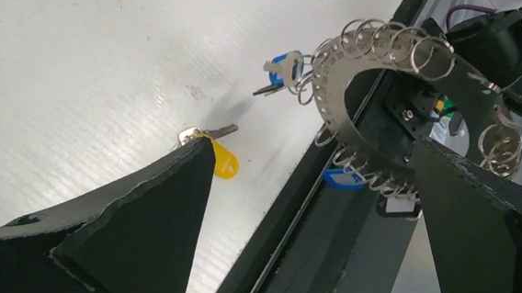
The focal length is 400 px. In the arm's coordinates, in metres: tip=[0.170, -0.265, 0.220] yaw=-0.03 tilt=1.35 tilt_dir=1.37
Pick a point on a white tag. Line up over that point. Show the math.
White tag: at (399, 206)
Spot straight below the gripper: (153, 206)
Offset right in the image ≈ 0.138 m
Offset up in the image ≈ 0.000 m
Image right, in the arm's axes = (cos(yaw), sin(yaw)) = (cos(-0.03), sin(-0.03)) = (1.000, -0.030)
Image up, in the arm's axes = (-sin(yaw), cos(yaw)) = (0.030, 1.000)
Move = offset right × image right + offset up × image up = 0.138 × (1.000, -0.030) + 0.000 × (0.030, 1.000) = (0.138, -0.004) m
New position = tip + move = (0.170, -0.265) + (0.138, -0.004) = (0.308, -0.269) m
Distance to move = √(0.138² + (-0.004)²) = 0.138 m
Lined up to begin with (within 0.02 m)? 0.138 ≥ 0.02, so no
